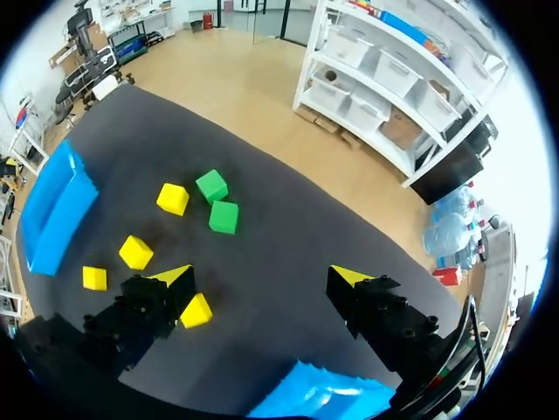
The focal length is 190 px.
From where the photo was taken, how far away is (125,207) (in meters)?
0.224

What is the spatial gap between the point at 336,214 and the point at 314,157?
100.9 cm

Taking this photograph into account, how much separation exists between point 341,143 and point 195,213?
1.292 metres

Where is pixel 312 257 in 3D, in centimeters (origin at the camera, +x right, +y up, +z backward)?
(5.5, -6.8, -22.2)

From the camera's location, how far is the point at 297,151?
3.876 ft

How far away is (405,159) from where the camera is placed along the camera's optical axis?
3.486 ft

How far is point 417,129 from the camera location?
887mm

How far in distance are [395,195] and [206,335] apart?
1.415 m

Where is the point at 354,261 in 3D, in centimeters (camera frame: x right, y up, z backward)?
(11.6, -7.7, -22.4)

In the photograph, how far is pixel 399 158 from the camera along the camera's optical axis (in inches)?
41.78

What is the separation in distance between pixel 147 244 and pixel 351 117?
1328 mm

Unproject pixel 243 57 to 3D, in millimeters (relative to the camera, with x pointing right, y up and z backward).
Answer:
(-299, 1745, -1671)

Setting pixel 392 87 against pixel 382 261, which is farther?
pixel 392 87

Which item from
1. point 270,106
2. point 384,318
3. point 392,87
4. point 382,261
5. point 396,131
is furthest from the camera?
point 270,106

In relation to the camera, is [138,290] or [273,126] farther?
[273,126]

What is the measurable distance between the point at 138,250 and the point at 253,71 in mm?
1973

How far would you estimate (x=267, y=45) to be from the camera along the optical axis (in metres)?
1.890

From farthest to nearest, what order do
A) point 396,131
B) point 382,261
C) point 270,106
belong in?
point 270,106 → point 396,131 → point 382,261

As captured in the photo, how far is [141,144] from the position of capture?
0.271 metres

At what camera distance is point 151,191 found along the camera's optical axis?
23.9 cm

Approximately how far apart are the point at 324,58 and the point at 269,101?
0.628 meters

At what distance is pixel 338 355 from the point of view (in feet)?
0.560

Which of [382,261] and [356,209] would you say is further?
[356,209]
